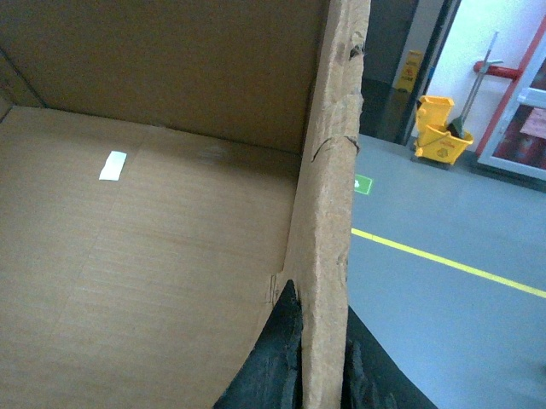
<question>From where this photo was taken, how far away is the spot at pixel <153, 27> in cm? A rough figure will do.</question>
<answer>About 22 cm.</answer>
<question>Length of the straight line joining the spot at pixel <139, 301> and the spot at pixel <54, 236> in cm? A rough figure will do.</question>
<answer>About 9 cm.</answer>
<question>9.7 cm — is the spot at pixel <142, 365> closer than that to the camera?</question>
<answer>Nope.</answer>
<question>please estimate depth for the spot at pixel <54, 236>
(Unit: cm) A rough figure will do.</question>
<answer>About 27 cm.</answer>
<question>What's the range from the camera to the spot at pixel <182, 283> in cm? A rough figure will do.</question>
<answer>About 25 cm.</answer>
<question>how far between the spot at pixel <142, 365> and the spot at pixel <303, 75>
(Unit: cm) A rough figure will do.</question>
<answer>About 22 cm.</answer>
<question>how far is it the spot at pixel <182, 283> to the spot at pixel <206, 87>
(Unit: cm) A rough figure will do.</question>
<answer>About 15 cm.</answer>
